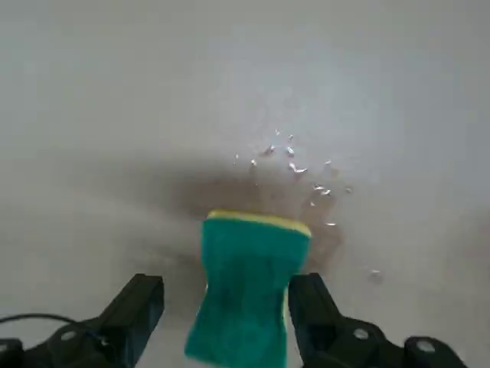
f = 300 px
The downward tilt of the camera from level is 82°.
